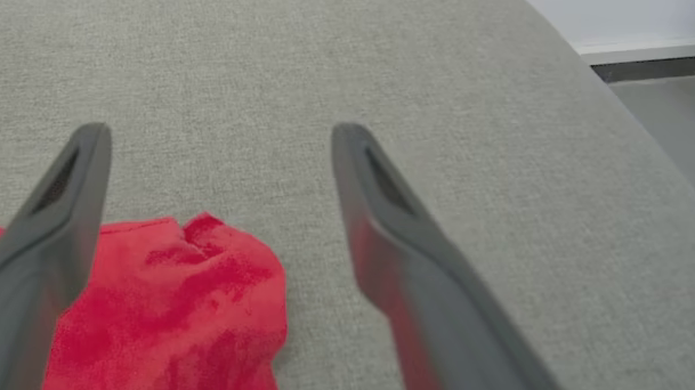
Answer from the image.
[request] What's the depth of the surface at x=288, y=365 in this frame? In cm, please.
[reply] 22.7 cm, roughly.
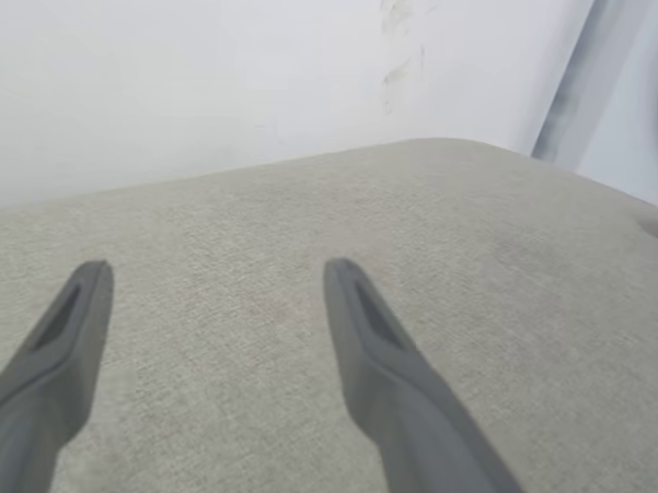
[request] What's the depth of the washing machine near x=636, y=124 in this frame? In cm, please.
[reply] 103.5 cm, roughly.
